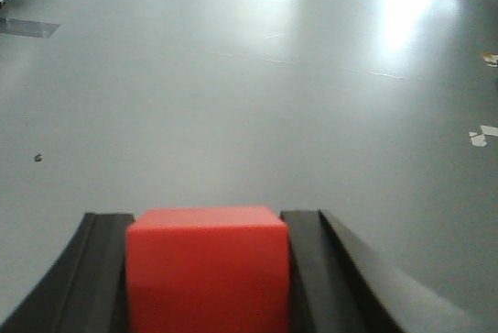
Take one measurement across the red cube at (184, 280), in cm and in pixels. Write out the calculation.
Physical span ~ 3.4 cm
Edges: (126, 280), (288, 280)
Span in pixels = 288 - 126 = 162 px
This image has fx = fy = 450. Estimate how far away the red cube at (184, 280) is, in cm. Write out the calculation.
Distance from the camera = focal length * physical span / span in pixels = 450 * 3.4 / 162 = 9.4 cm
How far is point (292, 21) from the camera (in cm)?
223.1
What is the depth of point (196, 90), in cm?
179.6
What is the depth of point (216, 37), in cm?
210.9
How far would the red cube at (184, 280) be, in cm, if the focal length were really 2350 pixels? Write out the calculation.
Distance from the camera = focal length * physical span / span in pixels = 2350 * 3.4 / 162 = 49.3 cm
